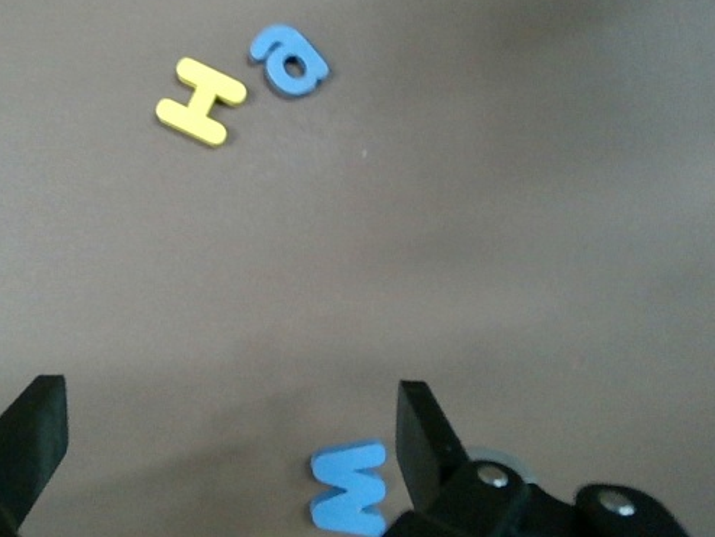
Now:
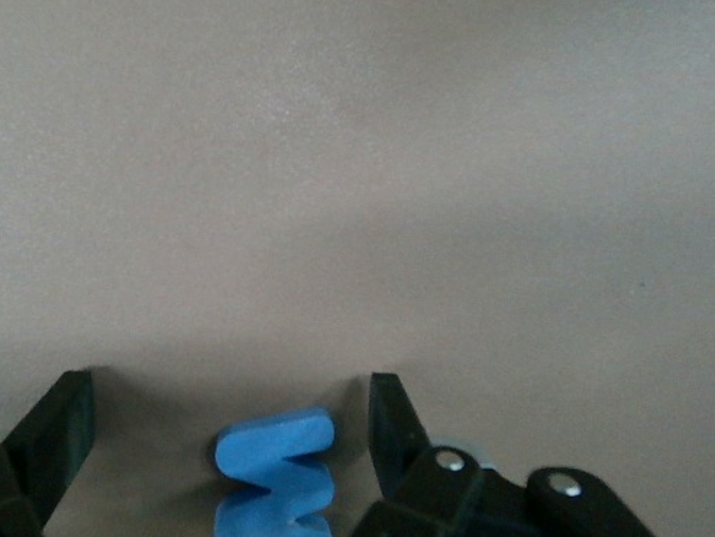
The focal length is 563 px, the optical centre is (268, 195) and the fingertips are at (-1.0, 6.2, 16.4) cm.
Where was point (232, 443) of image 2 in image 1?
[322, 461]
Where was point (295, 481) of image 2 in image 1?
[361, 484]
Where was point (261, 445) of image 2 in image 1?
[340, 462]
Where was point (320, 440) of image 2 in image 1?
[376, 459]
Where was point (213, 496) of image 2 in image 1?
[309, 494]
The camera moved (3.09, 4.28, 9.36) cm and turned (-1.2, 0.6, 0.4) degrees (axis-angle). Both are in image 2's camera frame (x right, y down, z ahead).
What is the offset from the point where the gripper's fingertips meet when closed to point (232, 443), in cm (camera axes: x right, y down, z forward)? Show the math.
In image 1: (322, 461)
Lens distortion: small
With the camera's turn undone = (322, 461) rotated by (1.2, -0.6, -0.4) degrees = (317, 446)
Disparity in x = 317 - 232 = 85 px
Pixels from centre = 317 - 268 = 49 px
Depth = (focal length · move right - pixels from centre · move ahead) / disparity = (563 · 3.09 - 49 · 9.36) / 85 = (1739.67 - 458.64) / 85 = 1281.03 / 85 = 15.1 cm
Right of the camera = (x - centre x) · depth / focal length = (232 - 268) · 15.1 / 563 = -1.0 cm
Down from the camera = (y - centre y) · depth / focal length = (443 - 195) · 15.1 / 563 = 6.7 cm
Offset = (right, down, depth) - fingertips = (-1.0, 6.7, 15.1) - (-1.0, 6.2, 16.4) = (0.0, 0.5, -1.3) cm
If I closed now, would that point be between the fingertips? yes
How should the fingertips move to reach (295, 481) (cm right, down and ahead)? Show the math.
In image 1: (361, 484)
Lens distortion: small
With the camera's turn undone = (361, 484) rotated by (1.2, -0.6, -0.4) degrees = (356, 468)
Disparity in x = 356 - 295 = 61 px
Pixels from centre = 356 - 268 = 88 px
Depth = (focal length · move right - pixels from centre · move ahead) / disparity = (563 · 3.09 - 88 · 9.36) / 61 = (1739.67 - 823.68) / 61 = 915.99 / 61 = 15.0 cm
Right of the camera = (x - centre x) · depth / focal length = (295 - 268) · 15.0 / 563 = 0.7 cm
Down from the camera = (y - centre y) · depth / focal length = (481 - 195) · 15.0 / 563 = 7.6 cm
Offset = (right, down, depth) - fingertips = (0.7, 7.6, 15.0) - (-1.0, 6.2, 16.4) = (1.7, 1.4, -1.4) cm
If I closed now, would that point be between the fingertips? maybe
